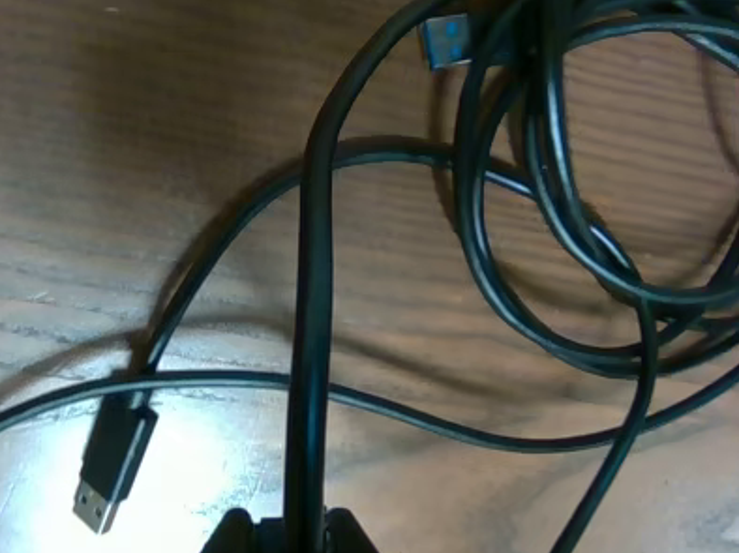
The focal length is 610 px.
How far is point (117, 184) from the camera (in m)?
0.154
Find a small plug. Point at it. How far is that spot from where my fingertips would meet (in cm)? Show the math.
Where the fingertips would meet: pixel (280, 546), depth ≈ 9.5 cm
Small plug: pixel (124, 422), depth ≈ 16.7 cm
Ahead = object depth - fingertip depth = 16.7 - 9.5 = 7.2 cm
Right of the fingertips ≈ -4.3 cm
Down from the fingertips ≈ -0.8 cm
Distance = sqrt(ahead^2 + right^2 + down^2) = sqrt(7.2^2 + (-4.3)^2 + (-0.8)^2) = 8.4 cm
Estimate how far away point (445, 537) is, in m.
0.206
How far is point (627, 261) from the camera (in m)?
0.182
